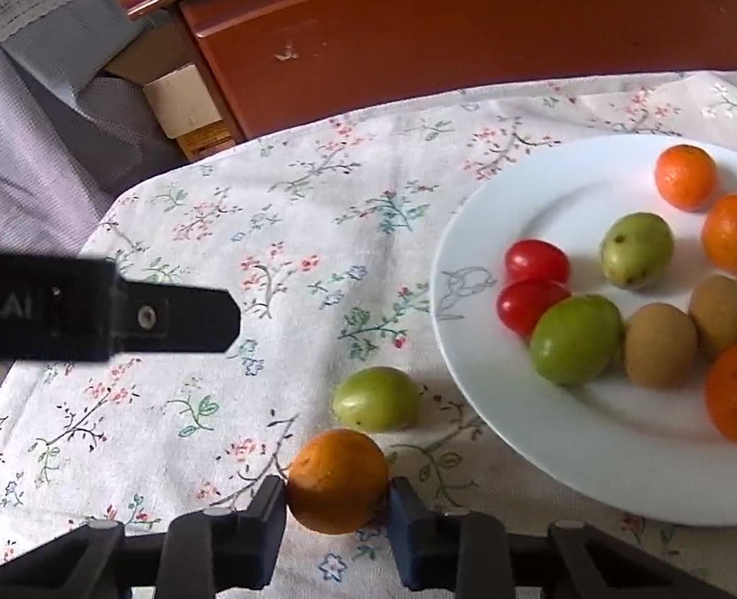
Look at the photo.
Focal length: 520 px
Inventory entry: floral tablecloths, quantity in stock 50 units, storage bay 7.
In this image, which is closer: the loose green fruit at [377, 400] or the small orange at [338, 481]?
Closer: the small orange
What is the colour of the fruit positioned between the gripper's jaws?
The fruit between the gripper's jaws is orange.
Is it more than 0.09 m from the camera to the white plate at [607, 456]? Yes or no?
Yes.
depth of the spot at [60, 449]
Looks like 0.233 m.
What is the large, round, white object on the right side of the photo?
A plate
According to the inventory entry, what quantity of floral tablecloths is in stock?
The quantity of floral tablecloths in stock is 50 units.
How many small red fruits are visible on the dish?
Two
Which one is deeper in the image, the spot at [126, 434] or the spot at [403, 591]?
The spot at [126, 434] is more distant.
